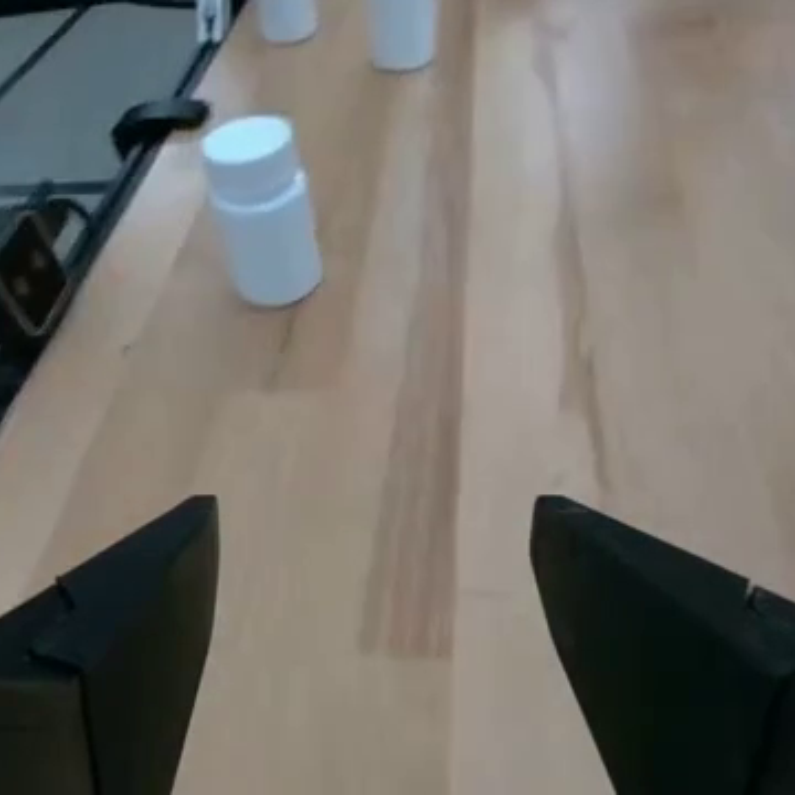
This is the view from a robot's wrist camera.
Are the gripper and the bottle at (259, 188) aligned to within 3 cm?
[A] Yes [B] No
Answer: [B]
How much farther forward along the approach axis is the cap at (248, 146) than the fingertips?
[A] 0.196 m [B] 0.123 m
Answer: [A]
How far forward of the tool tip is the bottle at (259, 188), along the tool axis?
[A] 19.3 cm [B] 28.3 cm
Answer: [A]
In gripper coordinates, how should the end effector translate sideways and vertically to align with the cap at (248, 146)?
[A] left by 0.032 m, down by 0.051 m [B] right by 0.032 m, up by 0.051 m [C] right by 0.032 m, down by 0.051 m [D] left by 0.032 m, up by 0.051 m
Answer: [D]
